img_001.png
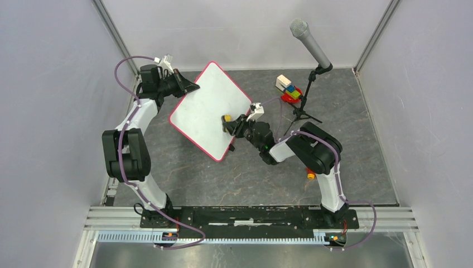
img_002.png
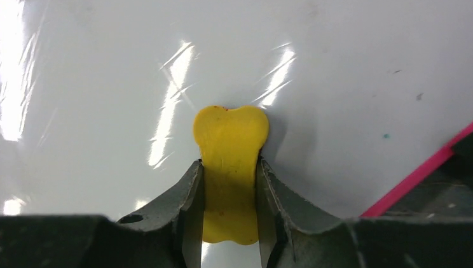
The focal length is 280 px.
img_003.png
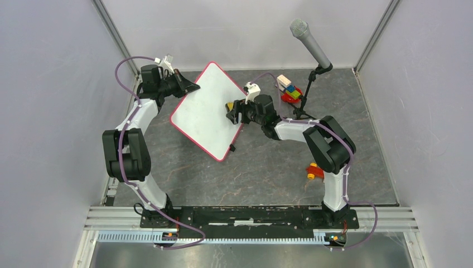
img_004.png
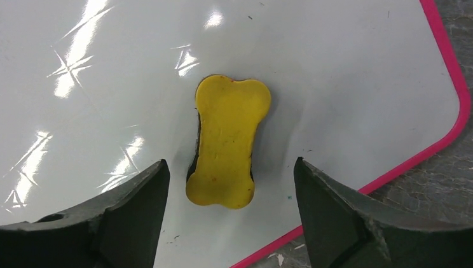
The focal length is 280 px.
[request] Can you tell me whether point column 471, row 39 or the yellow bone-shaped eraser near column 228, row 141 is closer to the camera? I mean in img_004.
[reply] yellow bone-shaped eraser near column 228, row 141
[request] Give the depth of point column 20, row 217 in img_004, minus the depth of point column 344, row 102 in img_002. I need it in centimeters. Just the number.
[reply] 2.6
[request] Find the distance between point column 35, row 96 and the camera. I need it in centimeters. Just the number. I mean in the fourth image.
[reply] 14.8
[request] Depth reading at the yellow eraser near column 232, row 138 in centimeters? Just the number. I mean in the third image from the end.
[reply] 13.7
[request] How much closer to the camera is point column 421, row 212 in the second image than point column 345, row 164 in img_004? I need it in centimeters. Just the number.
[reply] 2.3
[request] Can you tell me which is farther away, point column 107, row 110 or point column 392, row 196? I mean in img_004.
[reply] point column 392, row 196
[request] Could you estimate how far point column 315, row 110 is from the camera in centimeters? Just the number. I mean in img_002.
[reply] 14.6
